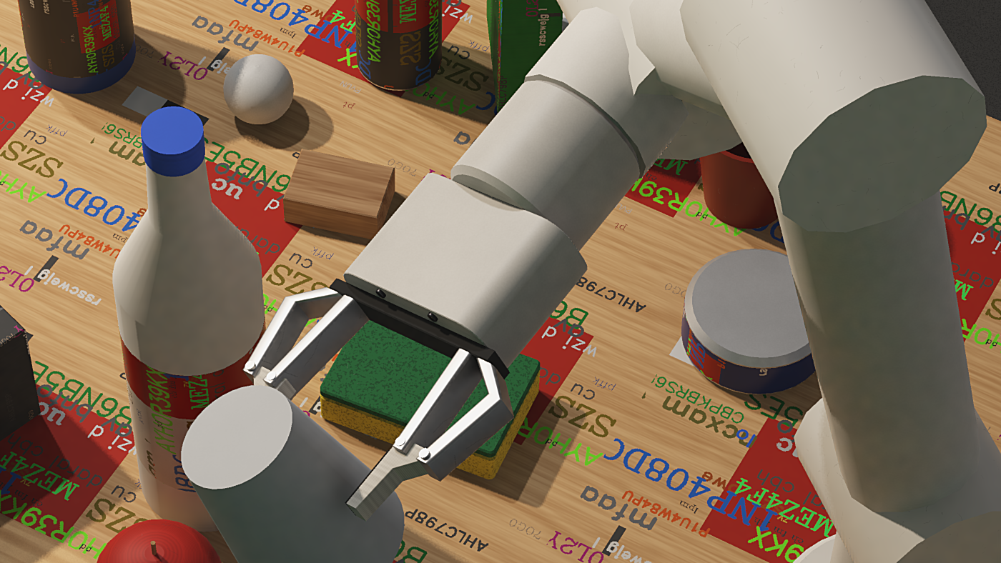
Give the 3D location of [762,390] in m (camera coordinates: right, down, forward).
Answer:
(0.150, 0.062, 1.704)

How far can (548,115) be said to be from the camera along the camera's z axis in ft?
4.246

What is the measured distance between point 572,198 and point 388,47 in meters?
0.539

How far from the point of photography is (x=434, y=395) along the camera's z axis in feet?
4.108

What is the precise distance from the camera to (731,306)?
170.6cm

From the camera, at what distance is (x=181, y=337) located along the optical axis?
1.502 meters

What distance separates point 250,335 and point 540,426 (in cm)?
23.0

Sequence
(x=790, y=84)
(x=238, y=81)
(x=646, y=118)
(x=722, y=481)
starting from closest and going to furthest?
(x=790, y=84), (x=646, y=118), (x=722, y=481), (x=238, y=81)

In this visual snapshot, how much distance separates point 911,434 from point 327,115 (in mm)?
576

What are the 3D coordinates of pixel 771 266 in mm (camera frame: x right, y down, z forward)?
(157, -8, 1724)

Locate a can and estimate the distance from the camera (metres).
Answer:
(746, 324), 1.699 metres

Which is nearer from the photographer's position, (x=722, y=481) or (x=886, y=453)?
(x=886, y=453)

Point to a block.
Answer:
(339, 194)

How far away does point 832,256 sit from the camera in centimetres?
124.1

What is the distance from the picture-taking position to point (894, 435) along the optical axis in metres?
1.367

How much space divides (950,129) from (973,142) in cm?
1.8

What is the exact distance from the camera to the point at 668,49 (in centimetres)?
126.2

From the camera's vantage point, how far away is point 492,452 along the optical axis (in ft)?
5.414
